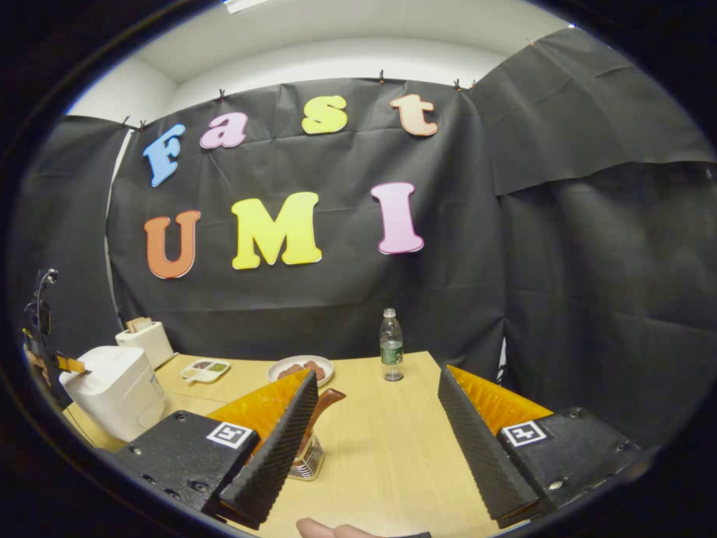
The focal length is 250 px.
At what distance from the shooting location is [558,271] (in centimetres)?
61.1

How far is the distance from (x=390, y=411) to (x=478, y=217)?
0.839m

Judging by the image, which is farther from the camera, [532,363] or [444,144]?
[444,144]

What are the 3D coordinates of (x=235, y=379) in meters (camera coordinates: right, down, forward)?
(-0.393, 0.387, 0.639)

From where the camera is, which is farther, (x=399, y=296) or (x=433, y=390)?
(x=399, y=296)

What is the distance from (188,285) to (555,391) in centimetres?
148.0

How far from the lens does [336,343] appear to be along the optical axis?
2.960 feet

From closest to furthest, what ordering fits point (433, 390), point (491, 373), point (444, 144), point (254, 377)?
point (433, 390) → point (254, 377) → point (444, 144) → point (491, 373)

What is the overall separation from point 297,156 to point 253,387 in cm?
94.5

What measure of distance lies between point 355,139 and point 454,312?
0.906m

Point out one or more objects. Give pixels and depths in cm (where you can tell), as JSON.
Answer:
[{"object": "plate", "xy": [324, 366], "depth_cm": 70.0}, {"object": "cooker", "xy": [110, 390]}, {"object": "spoon", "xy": [321, 405]}, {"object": "small sectioned dish", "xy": [205, 370], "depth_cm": 66.2}]

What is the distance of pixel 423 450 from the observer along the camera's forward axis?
326 mm

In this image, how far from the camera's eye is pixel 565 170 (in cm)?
50.5

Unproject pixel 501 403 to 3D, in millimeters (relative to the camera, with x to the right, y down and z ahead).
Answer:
(65, 71, 85)

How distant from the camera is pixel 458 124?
33.78 inches

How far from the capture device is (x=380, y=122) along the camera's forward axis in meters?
0.891

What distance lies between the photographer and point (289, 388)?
116mm

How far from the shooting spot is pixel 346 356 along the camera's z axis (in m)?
0.909
